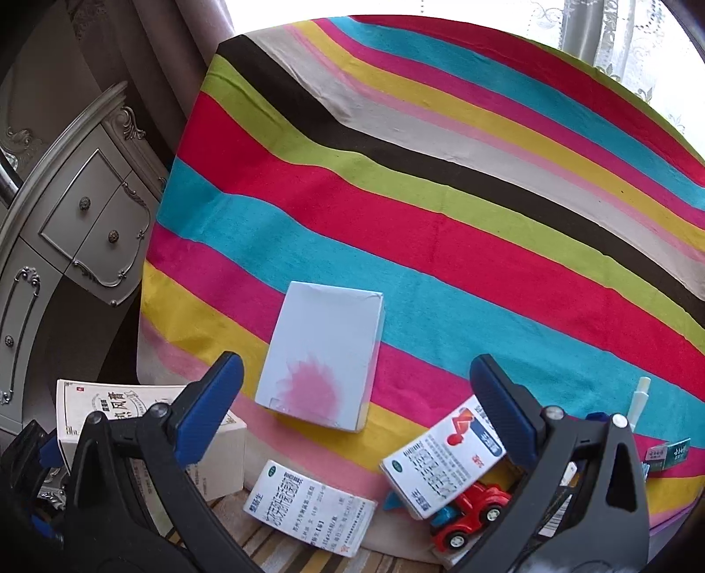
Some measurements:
* **measured distance the cloth at (441,198) to the blue-and-white medicine box at (441,458):** 20.4 cm
* **depth to the surface at (571,164):** 21.1 cm
* **the surface at (559,247) z-depth:** 19.0 cm
* **direct distance the surface at (538,90)–the pink splash at (311,391):** 39.5 cm
* **farther one between the pink splash at (311,391) and the cloth at (441,198):** the cloth
